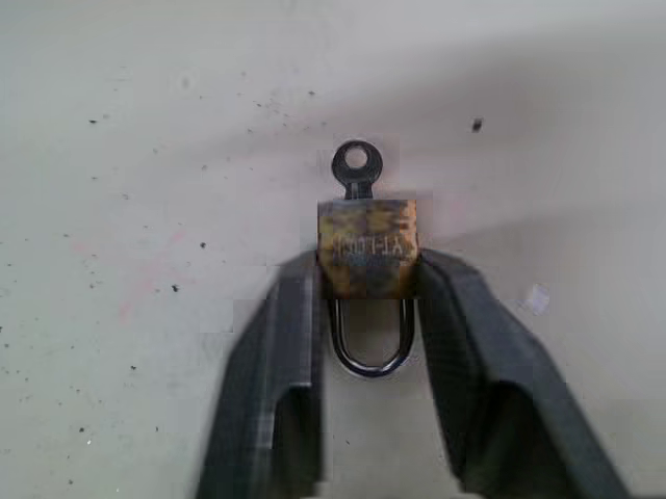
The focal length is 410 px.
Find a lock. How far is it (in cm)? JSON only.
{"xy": [368, 238], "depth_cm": 9.4}
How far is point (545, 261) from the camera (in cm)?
10.3
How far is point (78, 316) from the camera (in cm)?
10.6
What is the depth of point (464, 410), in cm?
6.6
